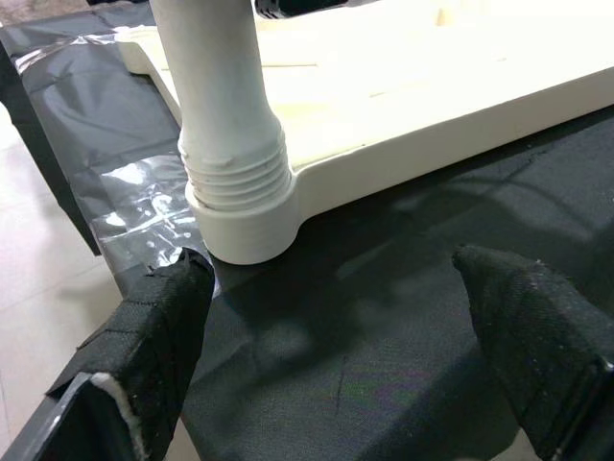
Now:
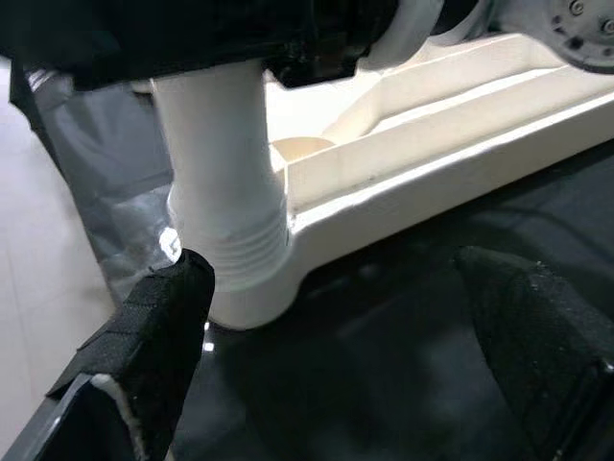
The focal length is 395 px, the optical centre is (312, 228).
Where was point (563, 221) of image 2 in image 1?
[549, 183]
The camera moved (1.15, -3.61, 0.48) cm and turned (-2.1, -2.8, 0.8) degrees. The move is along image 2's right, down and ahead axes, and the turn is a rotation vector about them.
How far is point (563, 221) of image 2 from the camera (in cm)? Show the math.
Match in image 1: (549, 183)
Lens distortion: small
With the camera's turn undone = (549, 183) rotated by (2.1, 2.8, -0.8) degrees = (577, 163)
Parallax in y = 163 − 221 = -58 px
Pixels from centre = 163 − 228 = -65 px
Depth = (focal length × move down − pixels from centre × move ahead) / parallax = (395 × (-3.61) − (-65) × 0.48) / (-58) = (-1425.95 − (-31.2)) / (-58) = -1394.75 / (-58) = 24.0 cm
